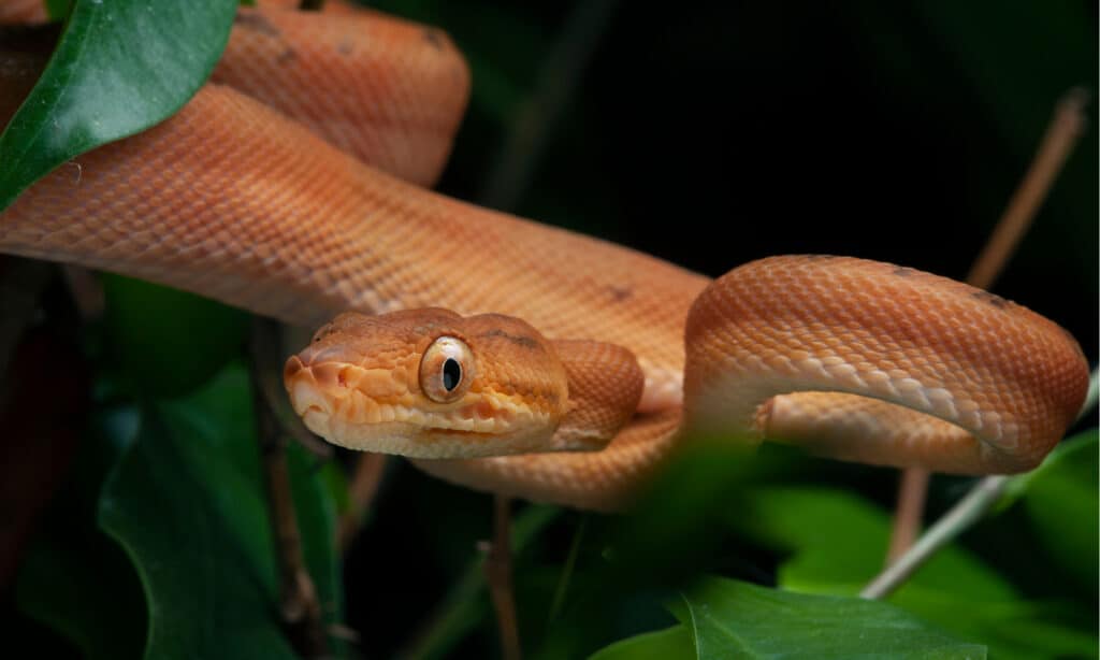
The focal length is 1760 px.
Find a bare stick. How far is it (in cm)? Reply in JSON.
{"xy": [993, 270], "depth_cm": 20.5}
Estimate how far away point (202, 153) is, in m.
0.157
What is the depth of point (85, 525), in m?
0.200
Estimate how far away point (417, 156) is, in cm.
19.3
